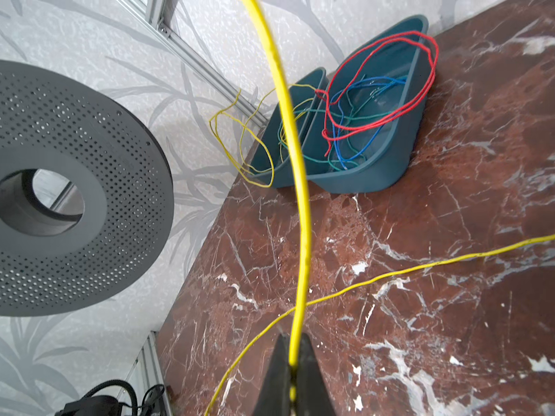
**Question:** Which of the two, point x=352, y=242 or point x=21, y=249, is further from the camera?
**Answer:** point x=352, y=242

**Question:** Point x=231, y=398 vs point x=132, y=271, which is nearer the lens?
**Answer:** point x=132, y=271

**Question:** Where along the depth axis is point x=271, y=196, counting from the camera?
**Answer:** 0.532 m

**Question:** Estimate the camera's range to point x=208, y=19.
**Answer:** 0.599 m

